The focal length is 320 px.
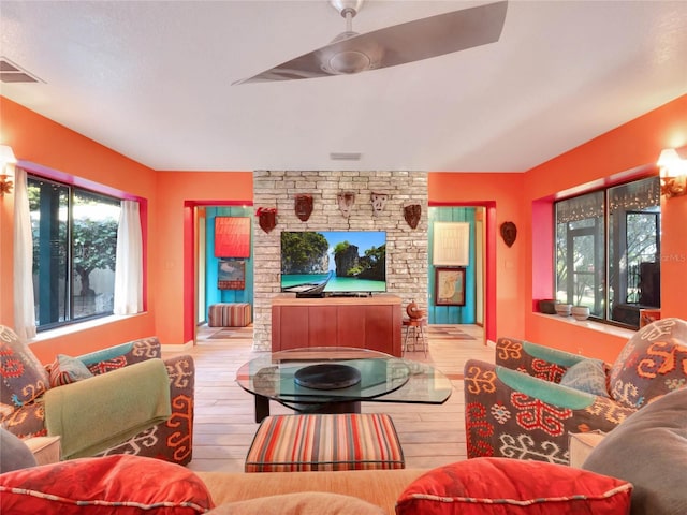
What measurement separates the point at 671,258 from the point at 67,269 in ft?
19.3

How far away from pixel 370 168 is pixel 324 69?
3.16 metres

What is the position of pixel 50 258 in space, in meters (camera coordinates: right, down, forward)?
(-3.12, 0.01, 3.41)

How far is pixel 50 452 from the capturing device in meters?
1.11

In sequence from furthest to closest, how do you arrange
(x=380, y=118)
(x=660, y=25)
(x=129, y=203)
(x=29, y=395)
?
(x=129, y=203) → (x=380, y=118) → (x=660, y=25) → (x=29, y=395)

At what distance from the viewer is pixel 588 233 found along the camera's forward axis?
393 centimetres

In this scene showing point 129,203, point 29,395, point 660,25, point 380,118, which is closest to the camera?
point 29,395

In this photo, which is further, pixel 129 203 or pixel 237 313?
pixel 237 313

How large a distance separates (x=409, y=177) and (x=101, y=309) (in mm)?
4494

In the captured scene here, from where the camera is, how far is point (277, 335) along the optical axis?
4.02m

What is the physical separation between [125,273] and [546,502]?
488cm

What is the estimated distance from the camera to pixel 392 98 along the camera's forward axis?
2523 millimetres

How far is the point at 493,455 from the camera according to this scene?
164 cm

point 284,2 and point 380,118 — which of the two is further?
point 380,118

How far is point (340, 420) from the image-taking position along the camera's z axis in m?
1.60

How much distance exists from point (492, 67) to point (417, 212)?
2.58m

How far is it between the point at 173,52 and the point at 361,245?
10.2 ft

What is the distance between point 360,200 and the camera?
466 cm

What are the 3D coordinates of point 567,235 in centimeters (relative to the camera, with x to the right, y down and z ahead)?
(301, -30, 431)

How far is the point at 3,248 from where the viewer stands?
8.65ft

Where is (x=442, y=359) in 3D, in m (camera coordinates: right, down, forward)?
(1.30, 1.34, 4.19)

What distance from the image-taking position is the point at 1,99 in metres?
2.54

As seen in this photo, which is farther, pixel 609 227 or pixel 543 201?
pixel 543 201
